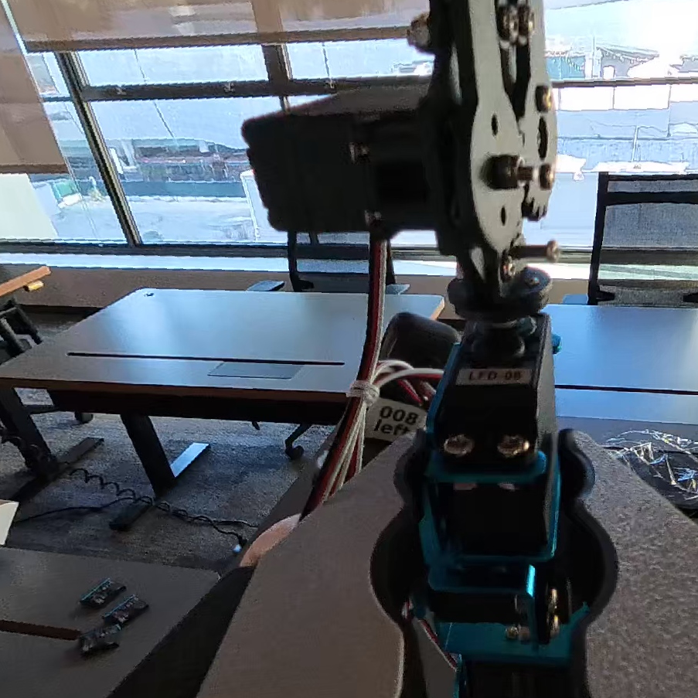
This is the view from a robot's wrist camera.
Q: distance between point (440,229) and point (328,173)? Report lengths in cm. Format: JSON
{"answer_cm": 2.7}
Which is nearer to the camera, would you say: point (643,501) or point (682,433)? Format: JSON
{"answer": "point (643,501)"}
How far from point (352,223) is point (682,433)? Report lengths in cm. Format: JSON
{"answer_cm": 65.8}
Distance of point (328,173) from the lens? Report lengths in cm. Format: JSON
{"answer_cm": 12.9}
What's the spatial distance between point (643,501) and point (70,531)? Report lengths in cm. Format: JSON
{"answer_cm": 273.8}
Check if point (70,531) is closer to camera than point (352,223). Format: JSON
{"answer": false}
